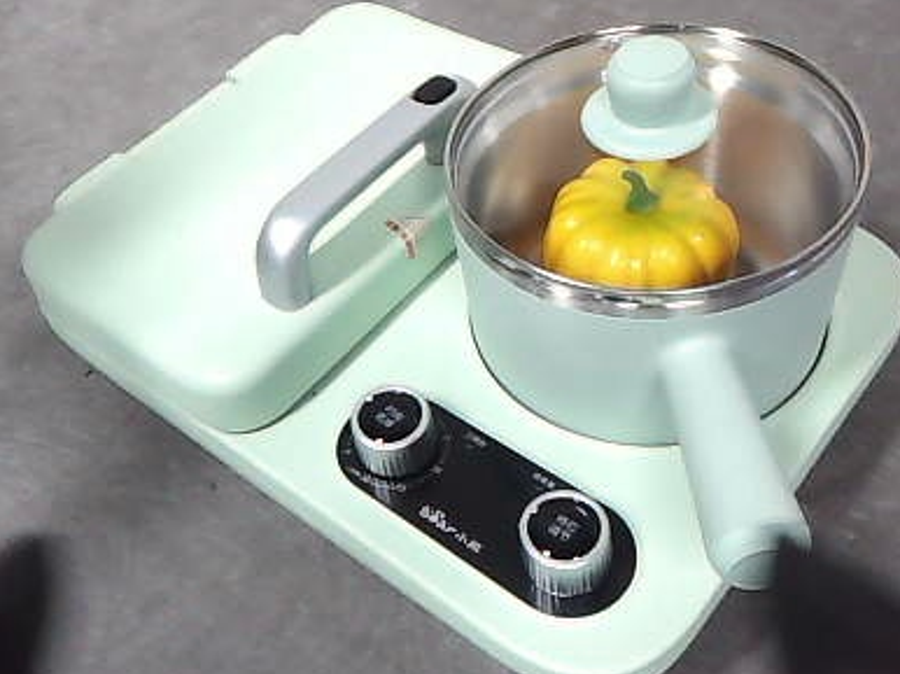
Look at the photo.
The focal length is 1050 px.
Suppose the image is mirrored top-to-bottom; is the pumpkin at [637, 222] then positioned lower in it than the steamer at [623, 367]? Yes.
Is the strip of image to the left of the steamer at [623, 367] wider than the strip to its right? Yes.
